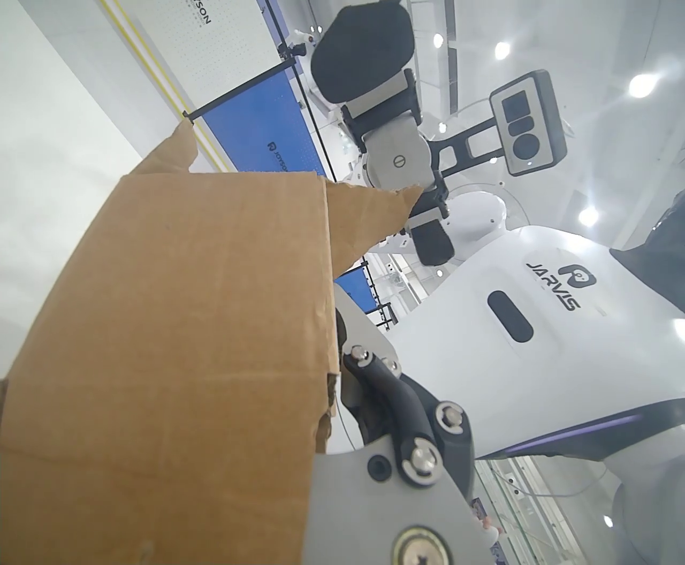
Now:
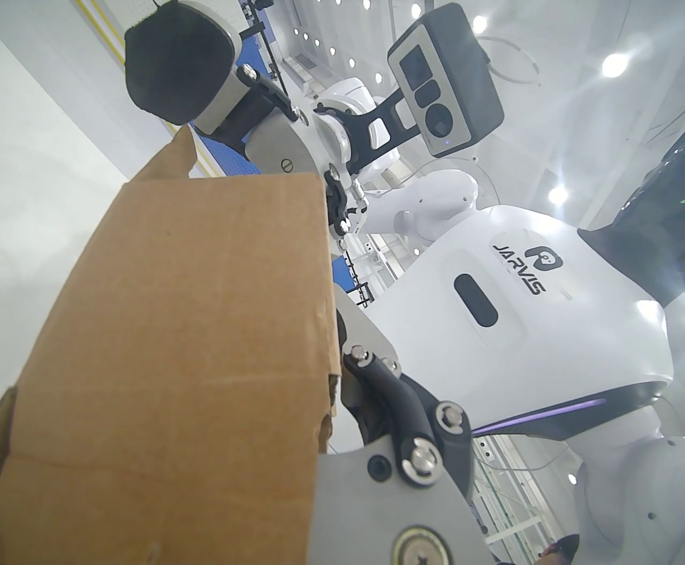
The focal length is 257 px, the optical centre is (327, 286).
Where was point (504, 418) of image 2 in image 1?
[538, 435]
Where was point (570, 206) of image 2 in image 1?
[602, 227]
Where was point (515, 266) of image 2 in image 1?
[549, 283]
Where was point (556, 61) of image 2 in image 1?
[581, 84]
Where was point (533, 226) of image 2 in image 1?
[565, 245]
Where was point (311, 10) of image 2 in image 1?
hidden
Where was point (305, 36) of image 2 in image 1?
hidden
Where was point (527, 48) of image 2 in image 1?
[551, 72]
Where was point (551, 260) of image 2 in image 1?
[585, 277]
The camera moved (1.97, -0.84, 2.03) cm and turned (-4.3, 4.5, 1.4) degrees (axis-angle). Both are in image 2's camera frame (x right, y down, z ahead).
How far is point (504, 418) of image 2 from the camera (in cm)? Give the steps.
Match in image 1: (538, 435)
Lens distortion: too large to triangulate
Depth by eye ~ 26.5 cm
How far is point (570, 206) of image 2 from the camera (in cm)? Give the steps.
Match in image 1: (602, 227)
Lens distortion: too large to triangulate
Depth by eye ~ 367.2 cm
